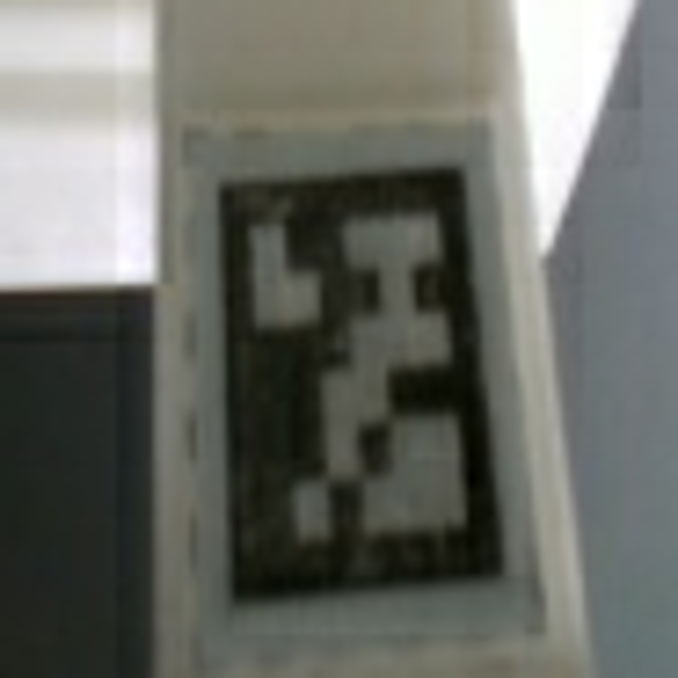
Seen from the camera, the spot at <105, 149> lies at a depth of 15 cm.
The extra depth of the spot at <3, 652> over the spot at <572, 164> is 11 cm.
The spot at <47, 32> appears at a camera distance of 14 cm.
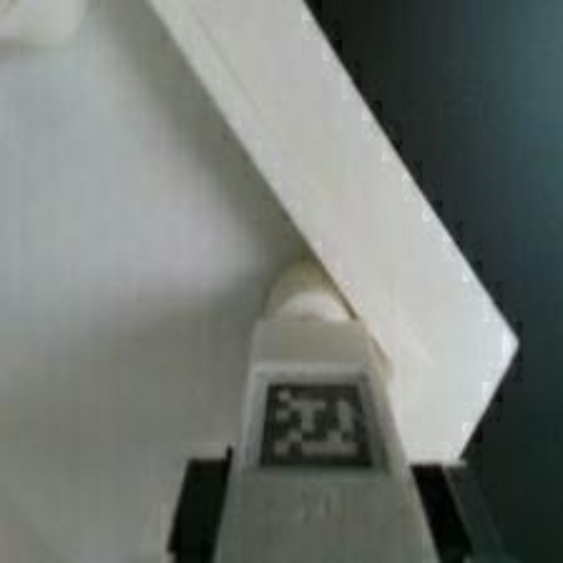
Seen from the camera, the spot at <529, 126> lies at a depth of 14 cm.
The spot at <119, 33> appears at a camera distance of 13 cm.
